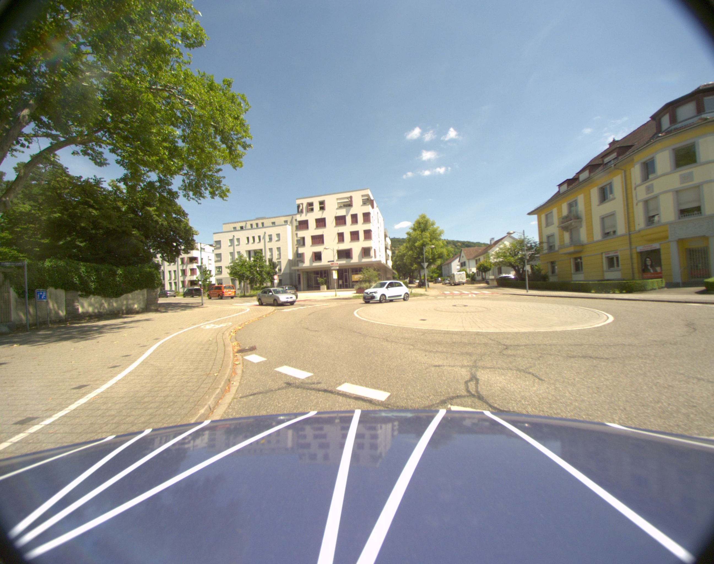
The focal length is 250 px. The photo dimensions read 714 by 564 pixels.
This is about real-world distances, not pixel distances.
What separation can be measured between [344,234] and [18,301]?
113ft

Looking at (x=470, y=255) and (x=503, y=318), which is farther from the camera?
(x=470, y=255)

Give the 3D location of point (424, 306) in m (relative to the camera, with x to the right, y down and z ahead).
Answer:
(3.71, 1.23, 14.19)

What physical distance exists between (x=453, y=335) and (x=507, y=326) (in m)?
2.34

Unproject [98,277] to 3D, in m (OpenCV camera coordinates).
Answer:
(-15.92, -0.44, 15.35)

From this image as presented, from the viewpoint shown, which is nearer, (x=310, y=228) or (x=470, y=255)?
(x=310, y=228)

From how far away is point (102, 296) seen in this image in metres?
15.7

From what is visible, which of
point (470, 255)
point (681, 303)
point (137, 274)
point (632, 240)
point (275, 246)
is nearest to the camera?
point (681, 303)

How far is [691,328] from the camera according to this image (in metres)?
7.09

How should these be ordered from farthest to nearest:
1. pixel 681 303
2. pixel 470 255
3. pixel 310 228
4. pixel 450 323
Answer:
pixel 470 255 → pixel 310 228 → pixel 681 303 → pixel 450 323

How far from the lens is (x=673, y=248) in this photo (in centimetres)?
1787

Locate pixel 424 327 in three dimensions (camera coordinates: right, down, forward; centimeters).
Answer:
(225, 144, 855)

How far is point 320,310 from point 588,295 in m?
17.9

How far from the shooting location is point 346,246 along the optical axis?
138ft

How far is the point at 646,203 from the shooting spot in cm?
1964

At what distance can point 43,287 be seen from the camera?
42.5 ft

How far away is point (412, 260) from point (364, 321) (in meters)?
34.4

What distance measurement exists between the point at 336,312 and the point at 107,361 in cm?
915

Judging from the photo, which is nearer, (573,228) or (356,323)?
(356,323)

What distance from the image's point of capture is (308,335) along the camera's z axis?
821cm

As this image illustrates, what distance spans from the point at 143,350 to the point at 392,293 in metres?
13.5

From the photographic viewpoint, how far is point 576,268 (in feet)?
95.1

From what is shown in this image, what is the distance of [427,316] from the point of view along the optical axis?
1080cm
